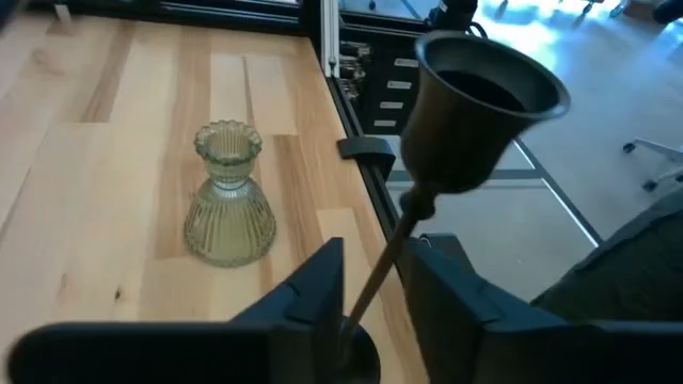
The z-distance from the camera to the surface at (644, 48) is 4024 millimetres.
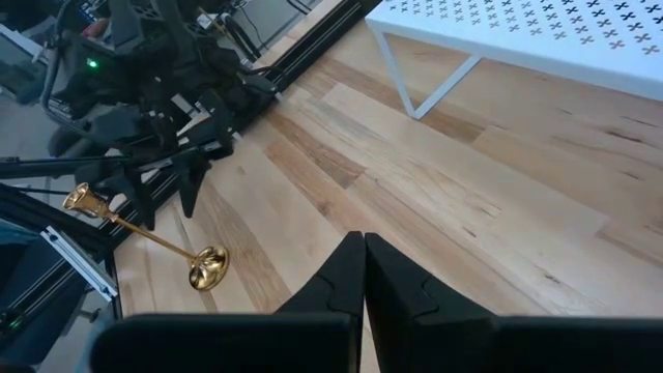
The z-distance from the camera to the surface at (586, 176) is 309 millimetres.
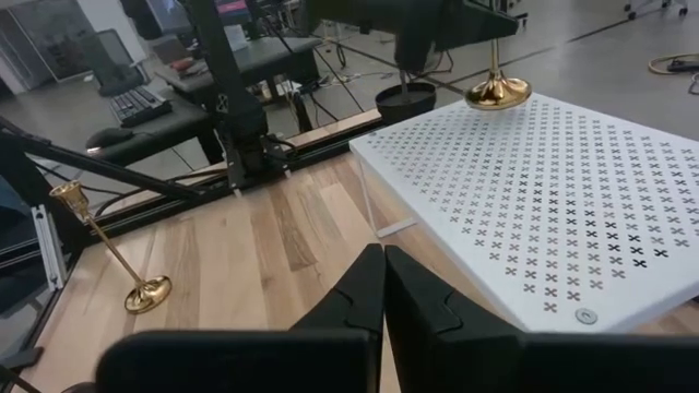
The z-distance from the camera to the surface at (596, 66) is 2905 millimetres.
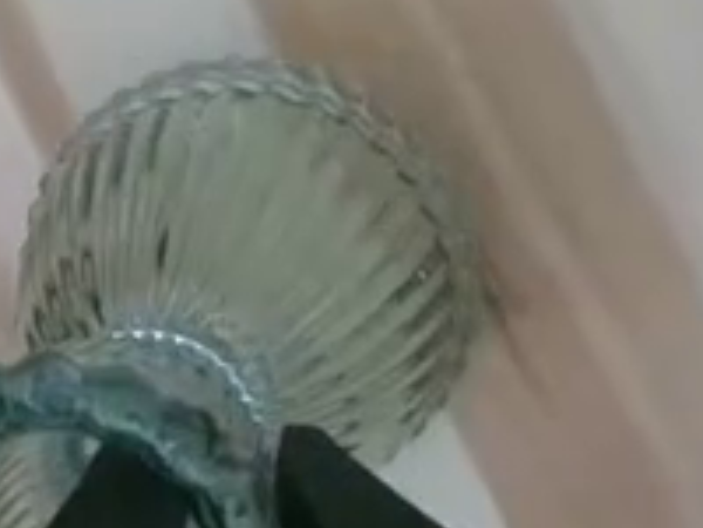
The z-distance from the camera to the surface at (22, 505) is 104 millimetres.
